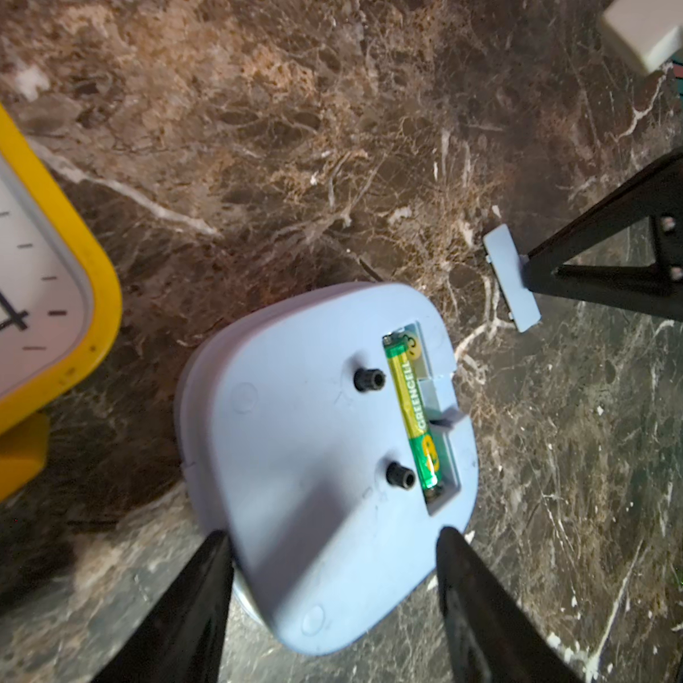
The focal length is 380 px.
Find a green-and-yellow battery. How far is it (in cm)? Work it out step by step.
Location: (422, 447)
Opposite edges: (393, 335), (434, 489)
Span in pixels = √((434 - 393)² + (489 - 335)²) = 159 px
Actual span ≈ 4.9 cm
Distance from the camera = focal length × actual span / span in pixels = 380 × 4.9 / 159 = 11.7 cm
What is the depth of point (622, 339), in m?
0.295
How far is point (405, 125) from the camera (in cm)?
18.4
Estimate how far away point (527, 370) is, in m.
0.226
